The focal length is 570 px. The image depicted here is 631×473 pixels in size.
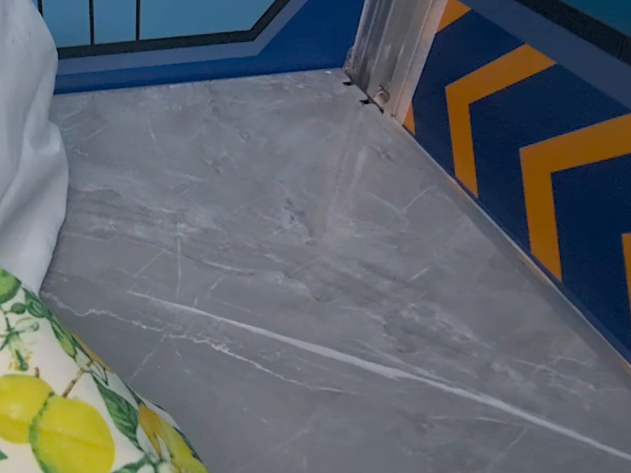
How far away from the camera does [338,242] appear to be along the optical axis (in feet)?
1.070

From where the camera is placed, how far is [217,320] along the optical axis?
26.4 cm

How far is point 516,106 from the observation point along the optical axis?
0.440 m

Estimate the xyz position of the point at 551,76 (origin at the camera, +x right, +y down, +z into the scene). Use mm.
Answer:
(123, -83, 417)

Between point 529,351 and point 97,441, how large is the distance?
208mm

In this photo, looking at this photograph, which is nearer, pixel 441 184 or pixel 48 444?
pixel 48 444

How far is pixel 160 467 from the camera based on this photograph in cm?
15.1

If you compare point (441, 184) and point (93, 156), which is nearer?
point (93, 156)

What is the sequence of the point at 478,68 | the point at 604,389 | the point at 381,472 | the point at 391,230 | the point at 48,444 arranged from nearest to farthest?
1. the point at 48,444
2. the point at 381,472
3. the point at 604,389
4. the point at 391,230
5. the point at 478,68

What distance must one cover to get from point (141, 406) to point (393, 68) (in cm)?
40.3

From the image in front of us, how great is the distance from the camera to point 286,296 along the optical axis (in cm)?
28.6

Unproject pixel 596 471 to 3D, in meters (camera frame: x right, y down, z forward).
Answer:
(0.096, 0.083, 0.254)

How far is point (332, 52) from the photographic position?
1.723ft

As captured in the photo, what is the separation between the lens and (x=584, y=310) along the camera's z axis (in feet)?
1.325

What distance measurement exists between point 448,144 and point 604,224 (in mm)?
131

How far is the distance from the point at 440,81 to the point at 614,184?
153 millimetres

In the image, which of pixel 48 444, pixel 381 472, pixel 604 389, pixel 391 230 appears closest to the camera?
pixel 48 444

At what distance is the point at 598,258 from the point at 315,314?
187 millimetres

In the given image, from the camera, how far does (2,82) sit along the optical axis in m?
0.207

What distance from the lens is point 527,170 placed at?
436 millimetres

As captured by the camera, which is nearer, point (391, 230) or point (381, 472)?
point (381, 472)

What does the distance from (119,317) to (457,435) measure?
5.64 inches

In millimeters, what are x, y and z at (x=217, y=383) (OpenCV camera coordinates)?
(-39, 57, 236)
